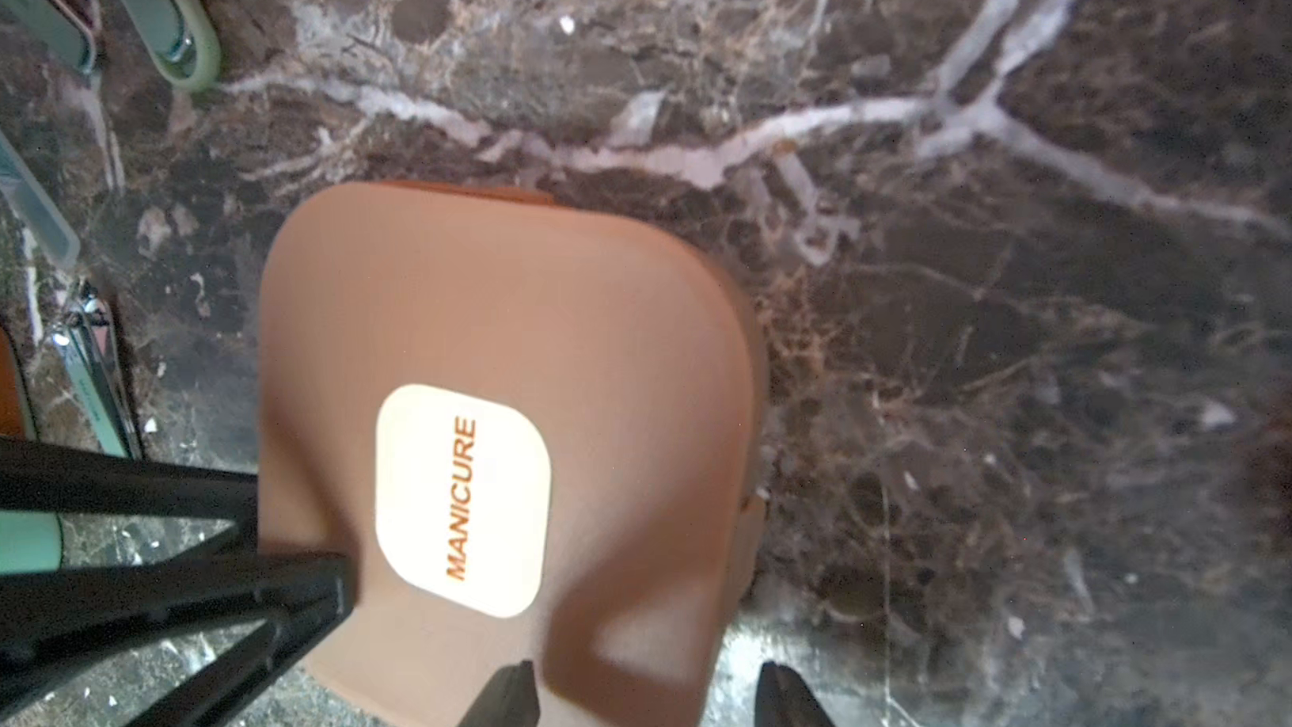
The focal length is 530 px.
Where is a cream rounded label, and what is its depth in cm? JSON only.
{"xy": [461, 452], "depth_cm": 10.1}
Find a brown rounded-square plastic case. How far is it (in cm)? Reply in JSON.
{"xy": [561, 314], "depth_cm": 9.0}
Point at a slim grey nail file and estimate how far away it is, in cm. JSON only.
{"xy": [55, 245], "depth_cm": 17.9}
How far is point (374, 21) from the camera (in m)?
0.13
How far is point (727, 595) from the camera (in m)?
0.09
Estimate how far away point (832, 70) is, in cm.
9.6
